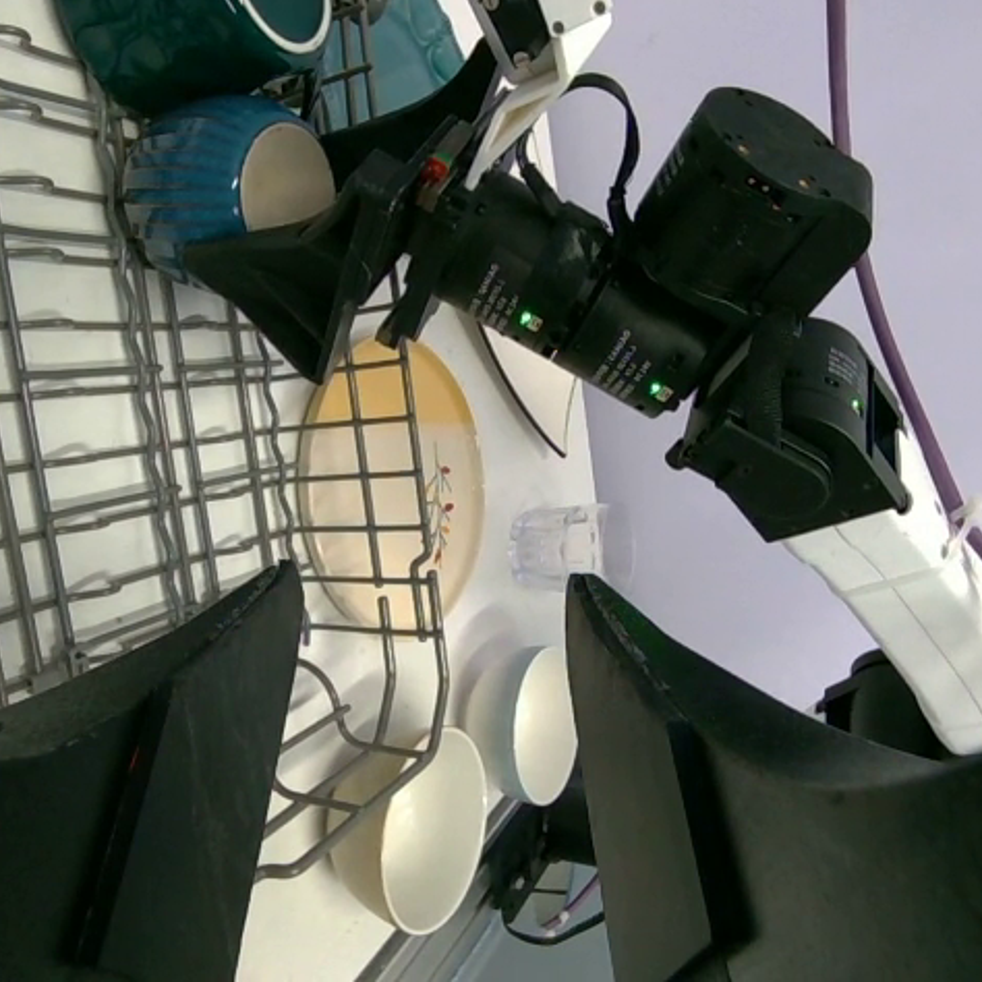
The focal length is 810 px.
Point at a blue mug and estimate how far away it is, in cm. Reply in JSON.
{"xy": [220, 168], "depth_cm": 32.6}
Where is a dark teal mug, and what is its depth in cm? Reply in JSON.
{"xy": [164, 48], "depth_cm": 34.5}
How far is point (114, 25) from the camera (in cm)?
34.3
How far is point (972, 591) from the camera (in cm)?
35.6
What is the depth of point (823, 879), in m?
0.051
